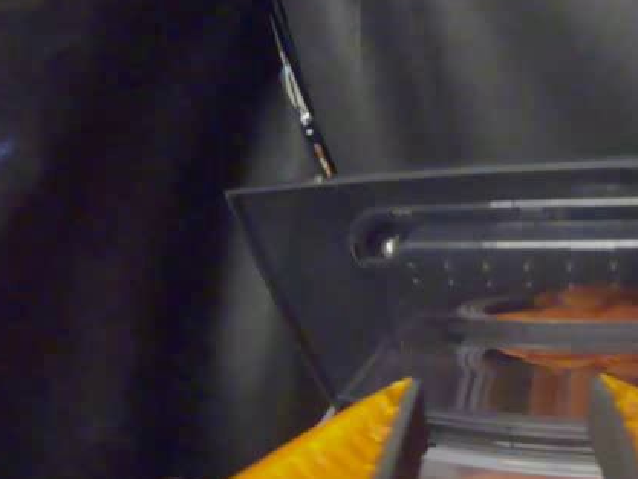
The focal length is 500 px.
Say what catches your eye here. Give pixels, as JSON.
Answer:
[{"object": "transparent dark lid", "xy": [572, 293]}]

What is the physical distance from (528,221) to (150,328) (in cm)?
32.7

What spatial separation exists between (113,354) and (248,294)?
142 millimetres

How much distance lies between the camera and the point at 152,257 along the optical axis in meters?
0.392

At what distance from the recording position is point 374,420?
126 millimetres

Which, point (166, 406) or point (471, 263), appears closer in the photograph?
point (471, 263)

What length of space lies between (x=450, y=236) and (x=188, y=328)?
0.289m

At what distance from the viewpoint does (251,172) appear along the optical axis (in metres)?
0.428

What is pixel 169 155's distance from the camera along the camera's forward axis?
0.379 metres

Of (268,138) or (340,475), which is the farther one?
(268,138)

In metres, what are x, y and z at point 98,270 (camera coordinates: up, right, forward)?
(-0.030, -0.175, 0.362)

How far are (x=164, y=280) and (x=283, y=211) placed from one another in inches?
6.97

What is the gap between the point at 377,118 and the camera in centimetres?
42.5

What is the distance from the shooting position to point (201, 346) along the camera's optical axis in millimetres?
443

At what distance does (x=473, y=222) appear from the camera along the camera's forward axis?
21.8 cm

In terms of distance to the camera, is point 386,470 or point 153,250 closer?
point 386,470

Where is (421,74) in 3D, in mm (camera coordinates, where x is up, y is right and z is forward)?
(166, 83, 412)

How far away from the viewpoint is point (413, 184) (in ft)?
0.744
